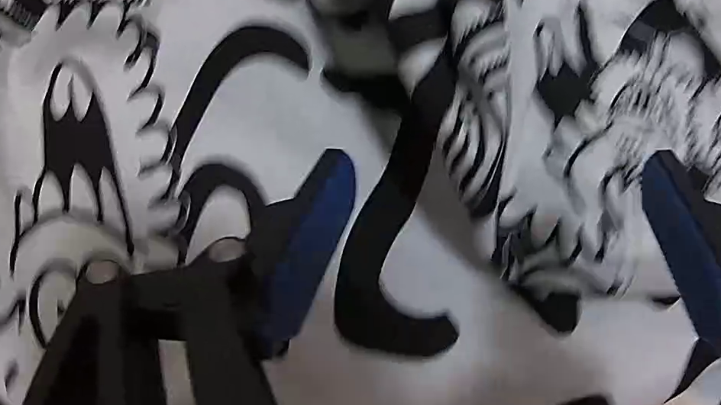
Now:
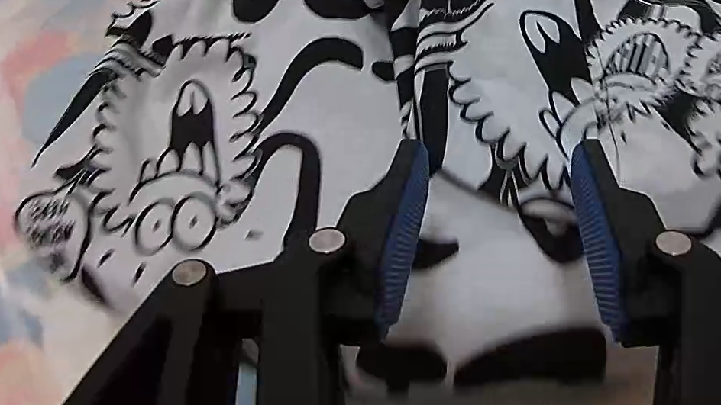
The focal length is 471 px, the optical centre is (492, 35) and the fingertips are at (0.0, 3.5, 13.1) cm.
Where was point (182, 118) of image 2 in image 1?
[60, 123]
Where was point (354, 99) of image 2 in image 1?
[297, 117]
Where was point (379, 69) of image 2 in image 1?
[331, 79]
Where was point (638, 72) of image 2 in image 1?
[644, 118]
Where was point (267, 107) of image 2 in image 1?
[179, 117]
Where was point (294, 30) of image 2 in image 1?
[214, 1]
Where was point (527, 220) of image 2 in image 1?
[528, 280]
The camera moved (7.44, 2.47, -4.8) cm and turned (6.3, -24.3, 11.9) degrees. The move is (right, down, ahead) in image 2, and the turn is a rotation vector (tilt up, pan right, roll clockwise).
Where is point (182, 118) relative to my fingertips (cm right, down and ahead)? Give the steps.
In image 1: (60, 123)
Lens distortion: too large to triangulate
Estimated depth ≈ 19.2 cm
Right of the camera ≈ -15.2 cm
Down from the camera ≈ 4.1 cm
Offset = (right, down, depth) - fingertips = (-15.2, 4.1, 19.2) - (0.0, 3.5, 13.1) = (-15.2, 0.6, 6.1) cm
Between the fingers? no
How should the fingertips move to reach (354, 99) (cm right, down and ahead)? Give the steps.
In image 1: (297, 117)
Lens distortion: significant, but it mostly cancels in the depth
Corrected for the turn = (297, 117) rotated by (-6.3, 24.3, -11.9) degrees = (529, 181)
Disparity in x = 529 - 354 = 175 px
Pixels from centre = 529 - 492 = 37 px
Depth = (focal length * move right - pixels from centre * move ahead) / disparity = (471 * 7.44 - 37 * (-4.8)) / 175 = (3504.24 - (-177.6)) / 175 = 3681.84 / 175 = 21.0 cm
Right of the camera ≈ -6.4 cm
Down from the camera ≈ 3.0 cm
Offset = (right, down, depth) - fingertips = (-6.4, 3.0, 21.0) - (0.0, 3.5, 13.1) = (-6.4, -0.5, 7.9) cm
Between the fingers? no
